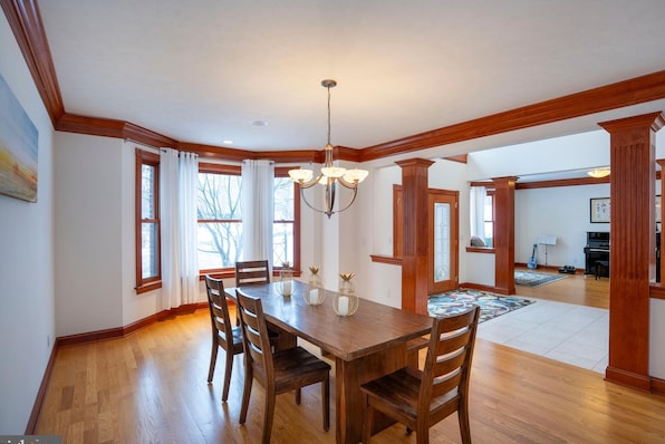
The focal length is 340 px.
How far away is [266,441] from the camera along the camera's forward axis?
203 centimetres

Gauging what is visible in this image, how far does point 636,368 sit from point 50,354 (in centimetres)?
524

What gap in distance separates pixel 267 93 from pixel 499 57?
1.85 m

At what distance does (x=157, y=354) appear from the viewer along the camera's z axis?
3.59 meters

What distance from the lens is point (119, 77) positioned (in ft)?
8.92

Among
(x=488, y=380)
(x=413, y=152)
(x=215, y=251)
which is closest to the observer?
(x=488, y=380)

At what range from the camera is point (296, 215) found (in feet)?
18.4

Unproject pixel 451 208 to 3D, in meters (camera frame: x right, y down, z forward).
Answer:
(2.41, -0.28, 6.80)

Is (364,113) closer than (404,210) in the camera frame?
Yes

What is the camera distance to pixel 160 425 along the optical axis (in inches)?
93.1

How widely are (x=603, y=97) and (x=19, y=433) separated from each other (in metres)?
4.74

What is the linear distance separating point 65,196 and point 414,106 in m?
3.79

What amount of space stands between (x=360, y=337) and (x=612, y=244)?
2.50 metres

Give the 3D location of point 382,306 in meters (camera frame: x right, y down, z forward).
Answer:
(0.41, 0.69, 2.75)

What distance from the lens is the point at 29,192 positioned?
7.25 feet

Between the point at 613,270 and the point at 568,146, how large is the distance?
137 inches

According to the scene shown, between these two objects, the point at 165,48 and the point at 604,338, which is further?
the point at 604,338

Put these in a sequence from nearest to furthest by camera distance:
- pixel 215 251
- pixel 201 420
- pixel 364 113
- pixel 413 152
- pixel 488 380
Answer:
pixel 201 420, pixel 488 380, pixel 364 113, pixel 413 152, pixel 215 251

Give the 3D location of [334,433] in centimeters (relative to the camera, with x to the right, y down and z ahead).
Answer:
(1, 141, 226)

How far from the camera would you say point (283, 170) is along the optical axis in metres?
5.56

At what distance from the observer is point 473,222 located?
25.9 feet

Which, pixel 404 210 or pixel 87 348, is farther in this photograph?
pixel 404 210

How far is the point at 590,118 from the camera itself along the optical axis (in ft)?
9.59
